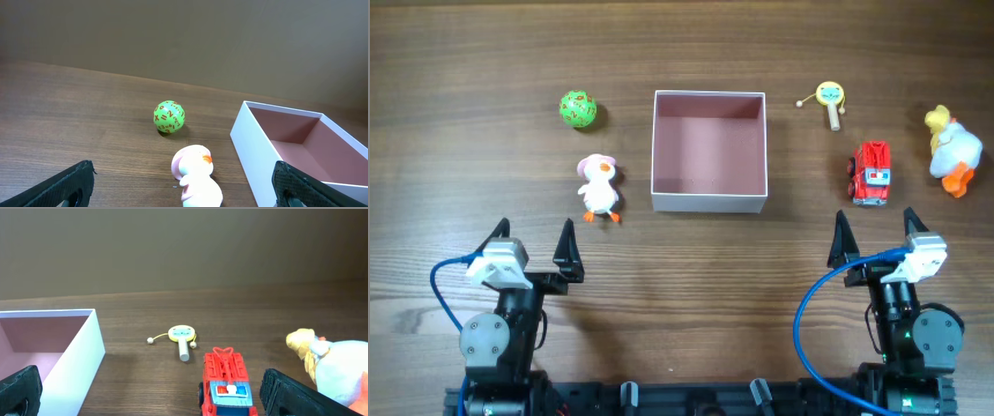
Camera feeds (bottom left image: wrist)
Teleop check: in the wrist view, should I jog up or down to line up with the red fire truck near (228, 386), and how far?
down: 4.3 in
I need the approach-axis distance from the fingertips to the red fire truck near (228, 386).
3.9 in
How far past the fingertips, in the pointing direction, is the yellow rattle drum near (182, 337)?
10.7 in
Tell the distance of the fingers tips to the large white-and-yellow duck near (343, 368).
10.5 in
